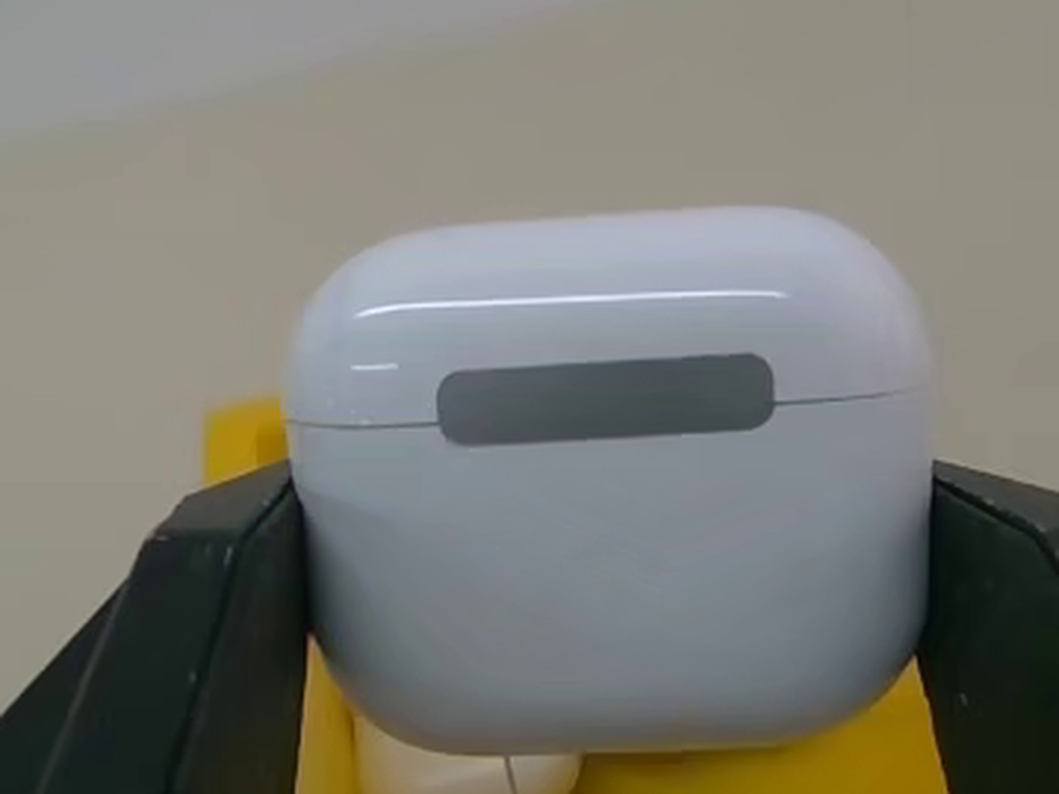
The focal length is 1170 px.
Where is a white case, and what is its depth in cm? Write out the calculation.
Position in the image: (615, 456)
Opposite edges: (298, 490), (926, 473)
Span in the image = √((926 − 298)² + (490 − 473)²) = 628 px
Physical span ≈ 4.7 cm
Depth = focal length × physical span ÷ span in the image = 1170 × 4.7 ÷ 628 = 8.8 cm
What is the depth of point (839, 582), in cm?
8.5
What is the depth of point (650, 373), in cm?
8.5
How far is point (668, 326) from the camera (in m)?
0.09
